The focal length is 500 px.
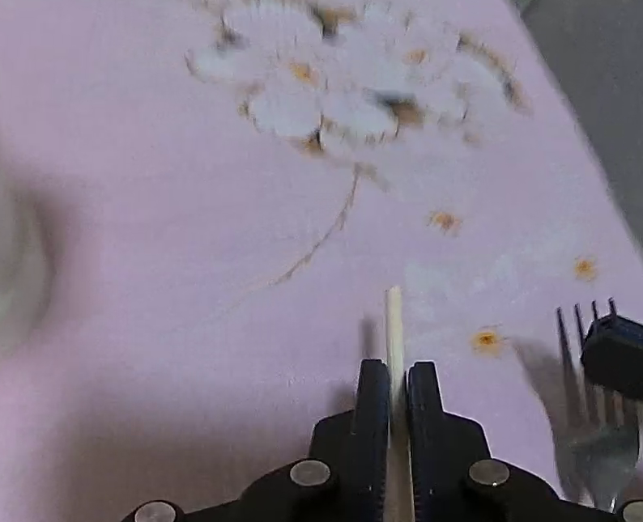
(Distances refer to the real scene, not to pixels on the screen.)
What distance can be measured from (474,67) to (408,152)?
9.8 cm

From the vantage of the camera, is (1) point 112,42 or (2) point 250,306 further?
(1) point 112,42

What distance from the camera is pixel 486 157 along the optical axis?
0.22 metres

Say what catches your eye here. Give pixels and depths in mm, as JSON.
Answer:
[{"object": "fork", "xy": [594, 436], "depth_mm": 162}, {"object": "pink worktop", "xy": [145, 25], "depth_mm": 194}, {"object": "pale chopstick", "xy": [393, 328], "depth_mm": 144}]

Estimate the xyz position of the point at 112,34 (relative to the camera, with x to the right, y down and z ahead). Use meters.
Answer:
(-0.093, -0.095, 0.185)

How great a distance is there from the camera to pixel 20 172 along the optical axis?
0.14 m

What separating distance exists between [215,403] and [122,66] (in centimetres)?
13.5

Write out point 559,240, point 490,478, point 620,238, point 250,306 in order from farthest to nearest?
1. point 620,238
2. point 559,240
3. point 250,306
4. point 490,478

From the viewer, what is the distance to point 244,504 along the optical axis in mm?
75

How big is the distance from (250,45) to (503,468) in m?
0.20

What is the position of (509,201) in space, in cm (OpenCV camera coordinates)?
(8.4, -2.7, 21.1)

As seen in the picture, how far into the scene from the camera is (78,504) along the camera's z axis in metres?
0.11

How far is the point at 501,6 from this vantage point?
315mm

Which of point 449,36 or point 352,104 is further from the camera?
point 449,36

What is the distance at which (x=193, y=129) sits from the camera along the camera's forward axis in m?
0.18

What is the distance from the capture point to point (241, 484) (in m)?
0.12

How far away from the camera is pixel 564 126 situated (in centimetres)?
26.6

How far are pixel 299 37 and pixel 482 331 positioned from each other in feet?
0.52
